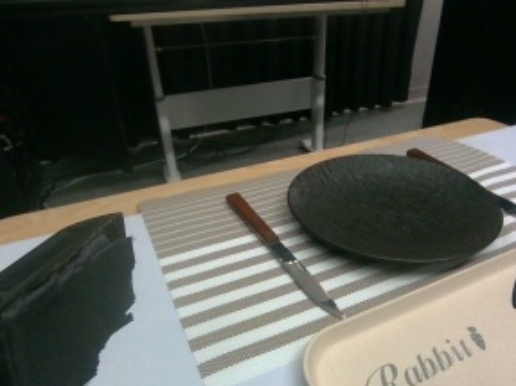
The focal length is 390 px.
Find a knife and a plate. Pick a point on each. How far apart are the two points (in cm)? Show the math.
Knife: pixel (292, 264), depth: about 33.8 cm
Plate: pixel (392, 209), depth: about 40.5 cm
Difference across the image: about 11.6 cm
Depth difference = 40.5 - 33.8 = 6.7 cm
Straight-line distance = sqrt(difference across the image^2 + depth difference^2) = sqrt(11.6^2 + 6.7^2) = 13.4 cm
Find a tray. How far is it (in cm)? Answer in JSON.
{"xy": [437, 363], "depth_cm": 25.3}
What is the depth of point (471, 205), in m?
0.394
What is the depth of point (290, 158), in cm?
58.5
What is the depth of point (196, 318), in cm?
29.1
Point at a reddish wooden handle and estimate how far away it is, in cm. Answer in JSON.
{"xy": [236, 201], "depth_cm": 41.9}
